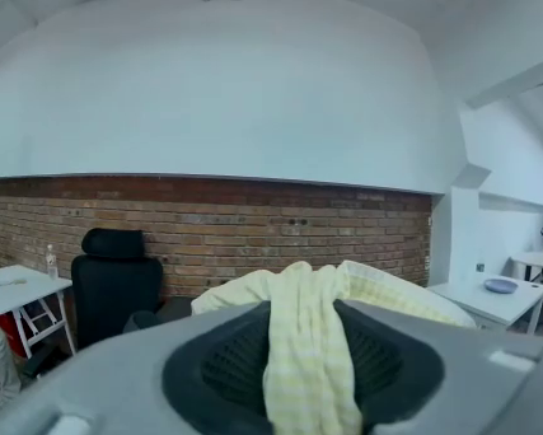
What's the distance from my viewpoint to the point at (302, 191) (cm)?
113.1 cm
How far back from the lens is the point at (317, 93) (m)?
1.004 m
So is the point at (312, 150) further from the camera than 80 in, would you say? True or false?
False
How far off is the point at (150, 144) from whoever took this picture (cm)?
93.6 cm
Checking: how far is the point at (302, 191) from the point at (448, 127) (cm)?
122.7 cm
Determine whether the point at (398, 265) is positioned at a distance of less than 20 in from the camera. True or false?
False
